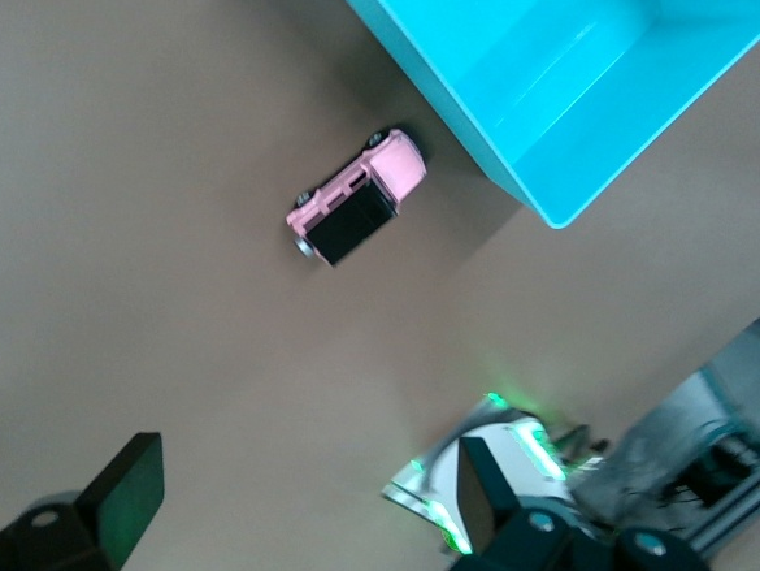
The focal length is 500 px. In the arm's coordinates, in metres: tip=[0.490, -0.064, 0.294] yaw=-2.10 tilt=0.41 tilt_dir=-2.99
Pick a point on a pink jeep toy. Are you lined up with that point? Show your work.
Pink jeep toy: pixel (339, 213)
Spot straight below the gripper: (235, 191)
Offset right in the image ≈ 0.080 m
Offset up in the image ≈ -0.016 m
Image right, in the arm's axes = (cos(yaw), sin(yaw)) = (cos(-2.10), sin(-2.10)) = (-0.505, -0.863)
Image up, in the arm's axes = (-sin(yaw), cos(yaw)) = (0.863, -0.505)
Move = offset right * image right + offset up * image up = 0.080 * (-0.505, -0.863) + (-0.016) * (0.863, -0.505) = (-0.054, -0.061) m
Goal = tip + move = (0.490, -0.064) + (-0.054, -0.061) = (0.436, -0.125) m
Length of the move = sqrt((-0.054)^2 + (-0.061)^2) = 0.081 m
Lined up (within 0.02 m)? 0.081 >= 0.02, so no
